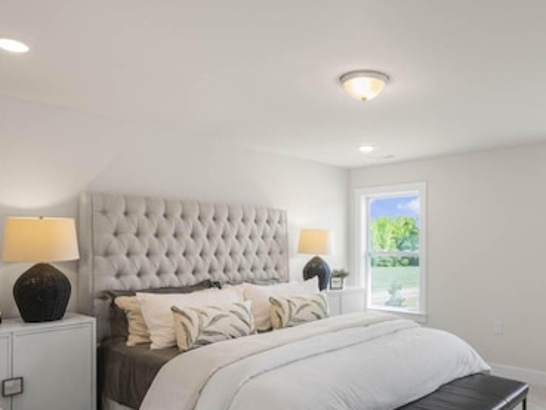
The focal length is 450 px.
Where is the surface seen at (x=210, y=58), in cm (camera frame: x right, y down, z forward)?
(-31, -77, 259)

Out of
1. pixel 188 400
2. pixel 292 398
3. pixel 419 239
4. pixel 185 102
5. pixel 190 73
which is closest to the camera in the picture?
pixel 292 398

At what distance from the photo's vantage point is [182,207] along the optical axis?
403 cm

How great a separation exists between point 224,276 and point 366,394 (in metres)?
2.27

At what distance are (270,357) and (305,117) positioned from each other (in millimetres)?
1949

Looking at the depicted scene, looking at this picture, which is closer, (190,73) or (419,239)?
(190,73)

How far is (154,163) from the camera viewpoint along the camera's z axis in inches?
161

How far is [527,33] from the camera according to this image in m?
2.03

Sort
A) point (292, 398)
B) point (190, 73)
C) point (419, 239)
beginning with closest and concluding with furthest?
point (292, 398) → point (190, 73) → point (419, 239)

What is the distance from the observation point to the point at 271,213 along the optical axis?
4.72m

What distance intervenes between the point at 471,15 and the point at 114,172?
2.90 metres

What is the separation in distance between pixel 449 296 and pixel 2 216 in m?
3.97

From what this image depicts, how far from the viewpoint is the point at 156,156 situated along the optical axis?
4.09m

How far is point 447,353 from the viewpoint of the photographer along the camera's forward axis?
2759 mm

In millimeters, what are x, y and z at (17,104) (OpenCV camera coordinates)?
(-1695, -659, 3481)

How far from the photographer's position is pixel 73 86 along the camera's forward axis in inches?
125

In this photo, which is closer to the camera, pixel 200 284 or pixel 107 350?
pixel 107 350

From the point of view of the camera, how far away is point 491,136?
12.7ft

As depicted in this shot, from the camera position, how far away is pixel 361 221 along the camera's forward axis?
5558 millimetres

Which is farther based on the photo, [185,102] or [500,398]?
[185,102]

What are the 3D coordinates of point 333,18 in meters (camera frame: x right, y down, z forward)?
(0.28, -0.82, 2.07)

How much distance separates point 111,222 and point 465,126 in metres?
2.89

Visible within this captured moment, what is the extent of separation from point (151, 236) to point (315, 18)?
2340 millimetres
